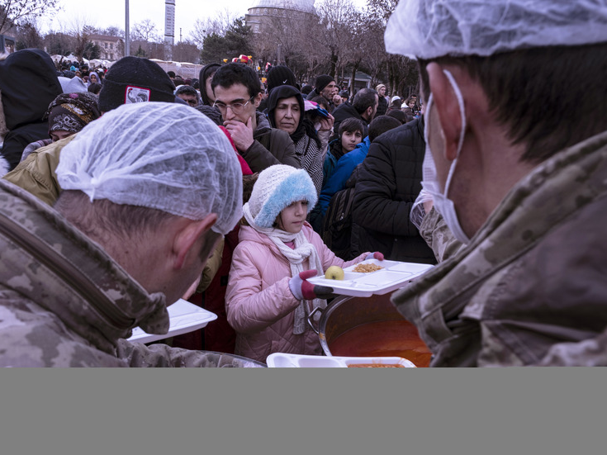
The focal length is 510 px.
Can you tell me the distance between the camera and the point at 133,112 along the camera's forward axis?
1.49m

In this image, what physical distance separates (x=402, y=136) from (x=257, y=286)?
169 centimetres

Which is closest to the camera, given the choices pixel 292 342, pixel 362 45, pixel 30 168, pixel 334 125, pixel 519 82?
pixel 519 82

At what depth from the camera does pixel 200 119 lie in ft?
5.06

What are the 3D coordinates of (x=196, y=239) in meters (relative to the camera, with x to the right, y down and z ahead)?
(-0.32, 0.04, 1.51)

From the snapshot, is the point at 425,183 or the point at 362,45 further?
the point at 362,45

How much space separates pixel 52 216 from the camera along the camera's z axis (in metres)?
1.18

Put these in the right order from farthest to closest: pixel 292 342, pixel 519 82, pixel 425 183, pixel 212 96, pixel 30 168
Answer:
pixel 212 96
pixel 292 342
pixel 30 168
pixel 425 183
pixel 519 82

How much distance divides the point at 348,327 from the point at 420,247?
1115mm

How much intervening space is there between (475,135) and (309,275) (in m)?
2.17

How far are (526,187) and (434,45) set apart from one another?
1.39 feet

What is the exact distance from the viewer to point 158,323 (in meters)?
1.49

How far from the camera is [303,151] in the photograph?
5610 millimetres

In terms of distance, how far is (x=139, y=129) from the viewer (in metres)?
1.43

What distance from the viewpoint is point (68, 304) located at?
1.19 metres

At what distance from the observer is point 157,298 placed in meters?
1.39

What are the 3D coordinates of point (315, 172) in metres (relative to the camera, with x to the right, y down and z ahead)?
(0.13, -0.60, 5.51)

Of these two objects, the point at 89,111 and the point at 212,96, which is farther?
the point at 212,96

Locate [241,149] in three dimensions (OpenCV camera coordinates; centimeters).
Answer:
(-51, -65, 421)

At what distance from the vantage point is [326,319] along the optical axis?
9.63ft

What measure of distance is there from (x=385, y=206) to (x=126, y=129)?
9.22ft

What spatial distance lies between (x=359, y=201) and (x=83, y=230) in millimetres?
3031

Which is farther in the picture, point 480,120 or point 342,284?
point 342,284
